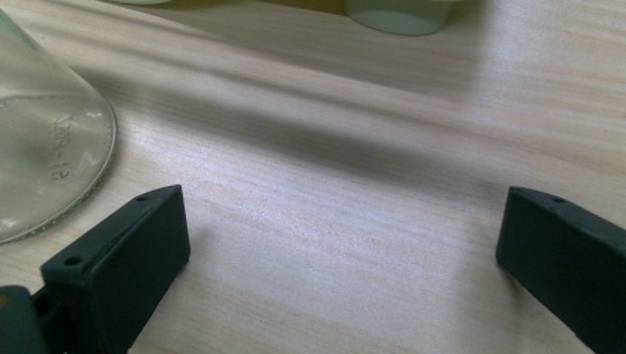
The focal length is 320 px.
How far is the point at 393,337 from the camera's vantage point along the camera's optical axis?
0.292ft

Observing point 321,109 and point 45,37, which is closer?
point 321,109

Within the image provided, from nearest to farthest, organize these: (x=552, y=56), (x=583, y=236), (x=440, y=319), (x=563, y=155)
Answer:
(x=583, y=236) → (x=440, y=319) → (x=563, y=155) → (x=552, y=56)

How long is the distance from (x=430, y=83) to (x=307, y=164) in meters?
0.062

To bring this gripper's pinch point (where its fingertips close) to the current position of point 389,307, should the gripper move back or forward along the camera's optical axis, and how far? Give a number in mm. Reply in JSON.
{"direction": "back", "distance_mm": 20}

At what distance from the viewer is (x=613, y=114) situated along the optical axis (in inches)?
4.79

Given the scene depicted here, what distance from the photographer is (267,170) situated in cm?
11.4

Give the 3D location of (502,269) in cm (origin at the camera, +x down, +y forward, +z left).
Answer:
(2.8, 9.6, -5.7)

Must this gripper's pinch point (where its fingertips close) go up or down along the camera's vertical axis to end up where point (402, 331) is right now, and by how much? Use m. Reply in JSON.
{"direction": "down", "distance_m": 0.037}

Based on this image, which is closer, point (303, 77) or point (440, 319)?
point (440, 319)

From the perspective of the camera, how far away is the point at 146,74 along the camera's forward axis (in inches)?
5.31

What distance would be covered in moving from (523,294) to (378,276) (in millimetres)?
42

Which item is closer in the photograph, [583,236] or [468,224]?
[583,236]

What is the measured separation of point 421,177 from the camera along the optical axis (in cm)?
11.2

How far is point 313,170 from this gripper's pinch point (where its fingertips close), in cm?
1.2

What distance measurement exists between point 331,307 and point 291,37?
0.371ft

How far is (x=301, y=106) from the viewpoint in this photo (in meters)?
0.126

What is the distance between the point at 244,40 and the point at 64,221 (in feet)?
0.326

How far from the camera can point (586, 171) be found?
111 mm

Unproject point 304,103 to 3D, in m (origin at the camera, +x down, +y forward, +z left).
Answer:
(-0.029, 0.127, 0.003)

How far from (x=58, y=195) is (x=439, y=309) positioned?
0.424 ft

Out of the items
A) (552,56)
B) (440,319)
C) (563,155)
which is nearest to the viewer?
(440,319)

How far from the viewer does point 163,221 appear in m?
0.074

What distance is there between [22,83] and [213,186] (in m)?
0.098

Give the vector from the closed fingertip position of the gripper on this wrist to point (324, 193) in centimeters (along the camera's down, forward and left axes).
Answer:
(-0.1, -0.3, 0.5)

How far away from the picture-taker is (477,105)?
125 mm

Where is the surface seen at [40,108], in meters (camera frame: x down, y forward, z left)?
(-0.027, 0.126, 0.108)
